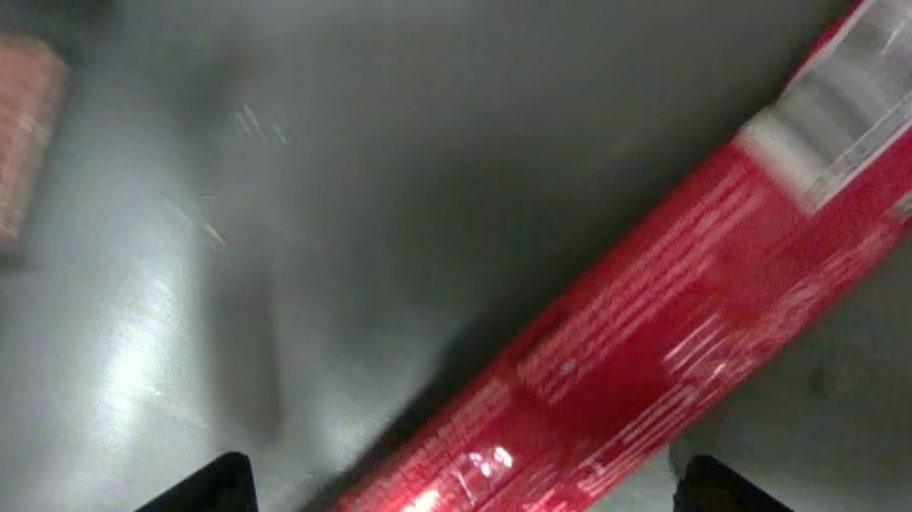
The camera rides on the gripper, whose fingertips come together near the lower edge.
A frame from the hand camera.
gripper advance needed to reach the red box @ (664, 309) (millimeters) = 6
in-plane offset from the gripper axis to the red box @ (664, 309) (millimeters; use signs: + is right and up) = (30, 29)
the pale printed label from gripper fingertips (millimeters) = 87
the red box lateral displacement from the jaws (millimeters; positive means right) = 30
